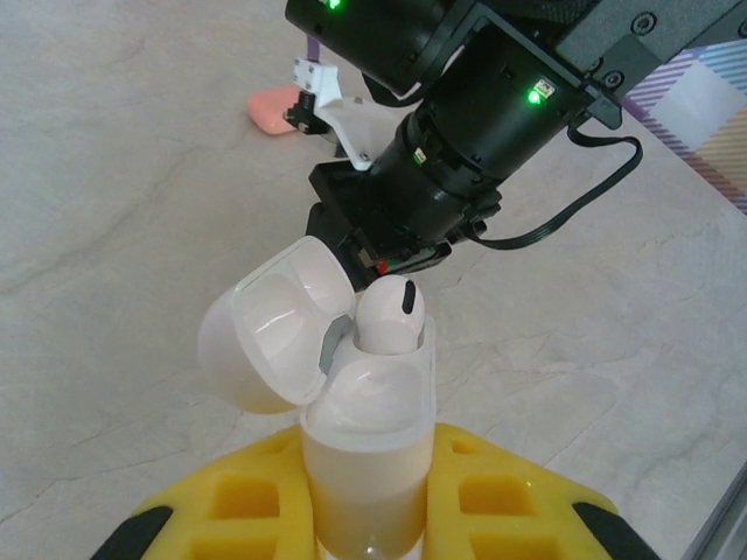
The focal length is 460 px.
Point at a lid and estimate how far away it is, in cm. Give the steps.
Location: (263, 331)
Endpoints: (245, 279), (321, 388)
Size in the image = sqrt((321 - 245)^2 + (388 - 279)^2) = 133 px
Physical size ≈ 2.1 cm
Depth = focal length * physical size / size in the image = 460 * 2.1 / 133 = 7.3 cm
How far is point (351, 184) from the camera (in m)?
0.246
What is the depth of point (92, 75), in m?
0.385
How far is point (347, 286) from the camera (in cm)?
10.9
